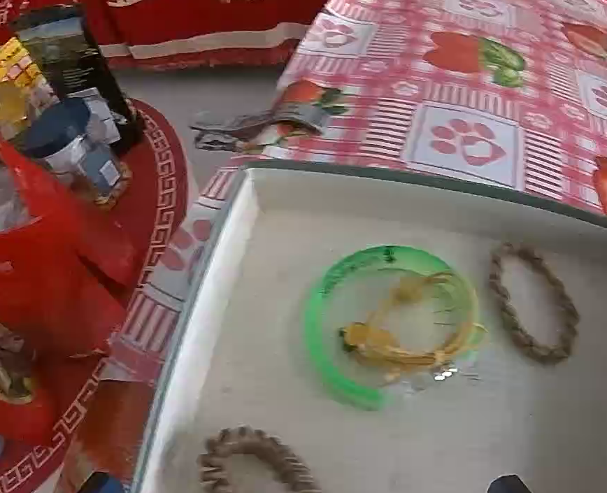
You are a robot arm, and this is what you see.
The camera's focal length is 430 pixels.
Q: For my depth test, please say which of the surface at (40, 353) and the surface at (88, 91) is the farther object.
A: Ranking the surface at (40, 353) and the surface at (88, 91) by depth, the farther comes out as the surface at (88, 91).
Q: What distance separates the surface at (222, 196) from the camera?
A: Seen from the camera, the surface at (222, 196) lies at a depth of 0.257 m.
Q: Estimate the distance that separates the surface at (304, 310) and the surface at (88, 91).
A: A straight line from the surface at (304, 310) to the surface at (88, 91) would be 0.496 m long.
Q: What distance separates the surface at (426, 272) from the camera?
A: The surface at (426, 272) lies at roughly 0.194 m from the camera.
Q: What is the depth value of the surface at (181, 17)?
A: The surface at (181, 17) sits 1.084 m from the camera.
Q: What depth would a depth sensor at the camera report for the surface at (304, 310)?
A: In camera coordinates, the surface at (304, 310) has a depth of 0.188 m.
